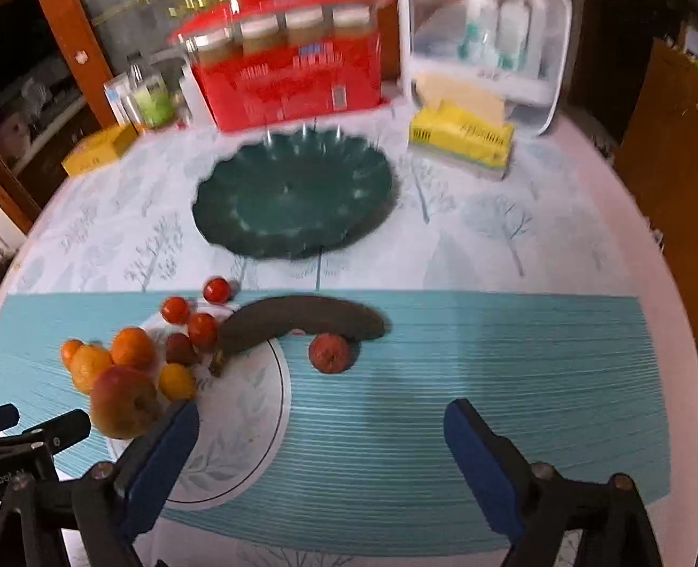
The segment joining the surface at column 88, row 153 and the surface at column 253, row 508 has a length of 746 mm.
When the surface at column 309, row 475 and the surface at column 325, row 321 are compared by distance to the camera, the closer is the surface at column 309, row 475.
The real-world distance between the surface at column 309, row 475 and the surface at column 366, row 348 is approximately 116 mm.
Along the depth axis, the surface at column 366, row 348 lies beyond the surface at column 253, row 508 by 73 mm.
